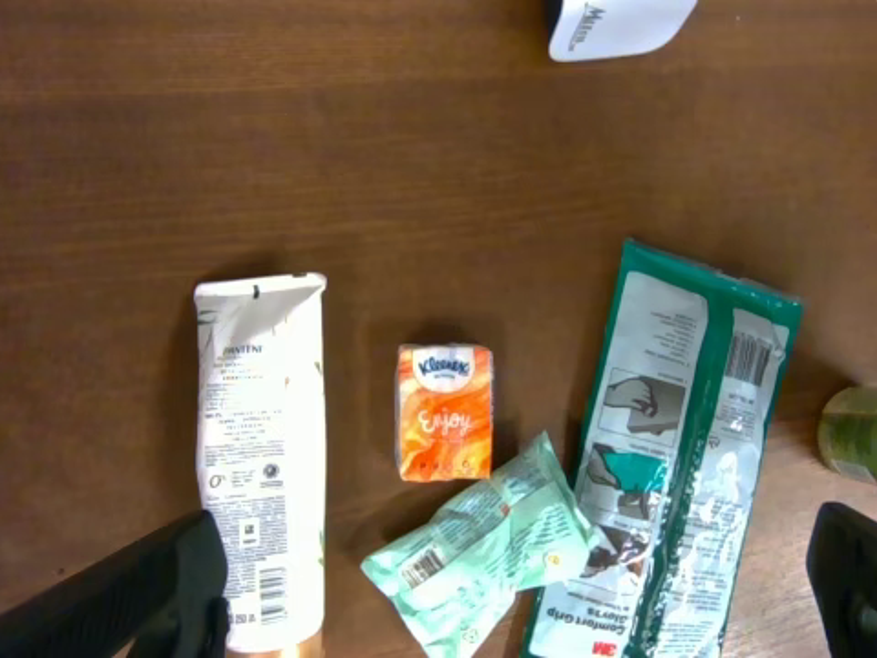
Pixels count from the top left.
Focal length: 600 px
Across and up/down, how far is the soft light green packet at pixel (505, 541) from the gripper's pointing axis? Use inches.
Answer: Go 0.3 inches left and 7.1 inches down.
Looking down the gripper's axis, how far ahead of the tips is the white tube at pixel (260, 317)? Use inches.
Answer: I'd say 8.3 inches.
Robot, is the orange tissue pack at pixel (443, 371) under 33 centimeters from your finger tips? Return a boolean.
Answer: true
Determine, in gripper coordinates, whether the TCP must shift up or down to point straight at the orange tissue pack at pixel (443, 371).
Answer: It's down in the gripper's frame.
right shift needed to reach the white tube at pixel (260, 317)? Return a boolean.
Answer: false
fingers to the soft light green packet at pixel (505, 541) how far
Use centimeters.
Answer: roughly 25.1 centimeters
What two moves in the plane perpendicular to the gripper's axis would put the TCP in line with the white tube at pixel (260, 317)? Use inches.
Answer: Move the gripper 5.4 inches left and 2.3 inches down.
